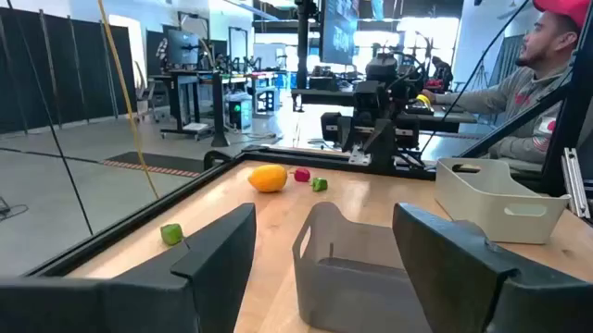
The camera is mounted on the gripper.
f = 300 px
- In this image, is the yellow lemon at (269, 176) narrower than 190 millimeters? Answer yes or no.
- yes
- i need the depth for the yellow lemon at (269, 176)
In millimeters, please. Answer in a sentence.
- From the lens, the yellow lemon at (269, 176) is about 607 millimeters away.
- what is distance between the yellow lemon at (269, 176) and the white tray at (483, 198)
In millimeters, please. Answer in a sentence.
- Taking depth into account, the yellow lemon at (269, 176) and the white tray at (483, 198) are 373 millimeters apart.
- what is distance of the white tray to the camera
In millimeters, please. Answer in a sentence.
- The scene depth at the white tray is 442 millimeters.
